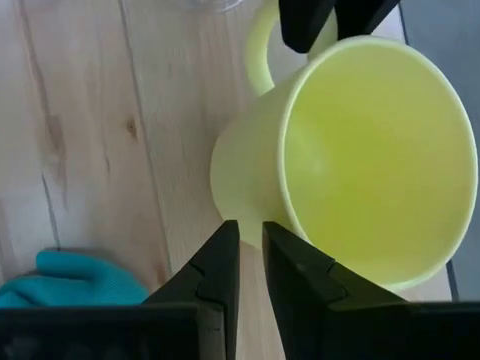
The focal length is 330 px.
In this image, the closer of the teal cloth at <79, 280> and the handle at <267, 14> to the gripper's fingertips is the handle.
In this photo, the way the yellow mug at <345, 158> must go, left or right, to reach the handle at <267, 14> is left.
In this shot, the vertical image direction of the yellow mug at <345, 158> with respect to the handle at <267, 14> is down.
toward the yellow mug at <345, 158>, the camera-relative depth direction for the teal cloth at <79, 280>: closer
